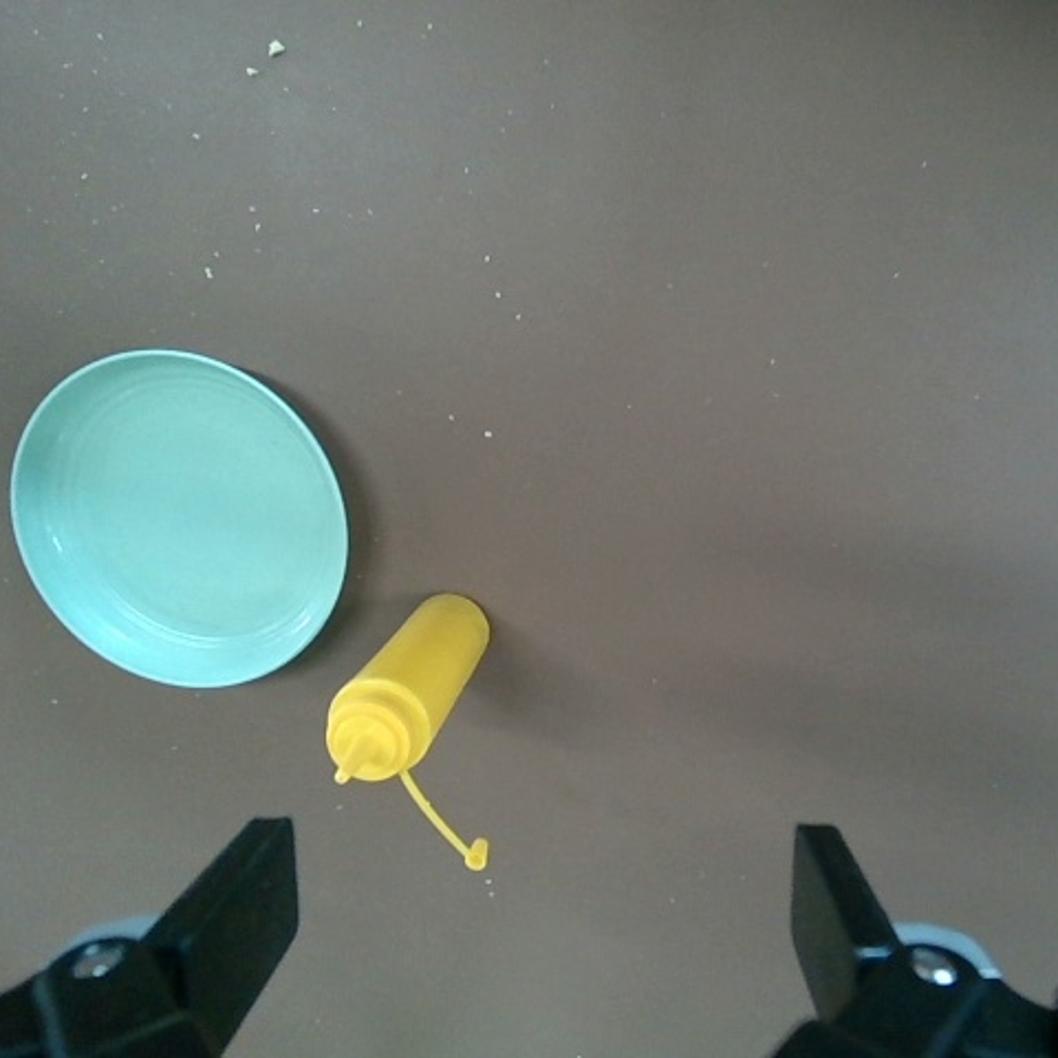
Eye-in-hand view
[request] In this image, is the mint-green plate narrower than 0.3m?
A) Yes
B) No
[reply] A
